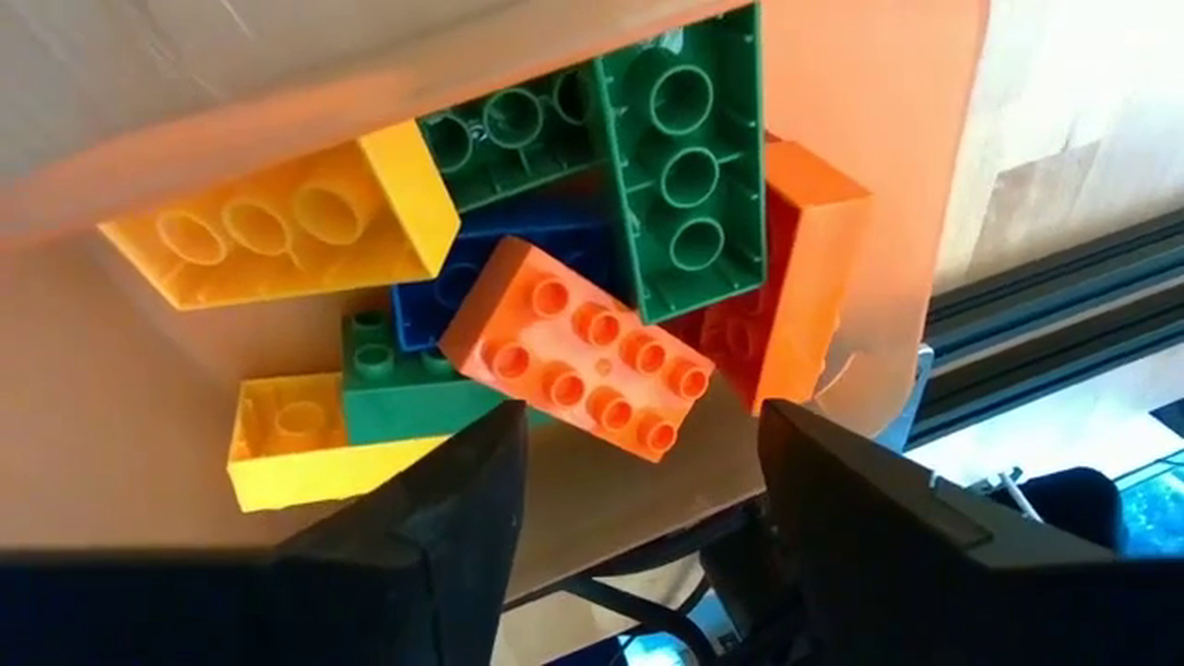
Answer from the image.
Query: Numbering the items starting from the image's left edge, which gets number 1, the long yellow block @ [293, 465] or the orange block @ [544, 339]?
Result: the long yellow block
Query: If a crop box centered on the orange block @ [544, 339] were slid until it was centered on the long yellow block @ [293, 465], would it slide right or left?
Result: left
Query: If you spun the picture half a turn, which of the orange block @ [544, 339] or the long yellow block @ [293, 465] would sit higher in the frame?
Result: the long yellow block
Query: Seen from the camera, does reaching the green block @ [672, 86] from its left put the hand between the green brick @ [409, 398] and the green block @ [672, 86]?
Result: yes
Query: In image coordinates where y increases downward, which object has the bigger y value: the green brick @ [409, 398] or the green block @ [672, 86]?
Result: the green brick
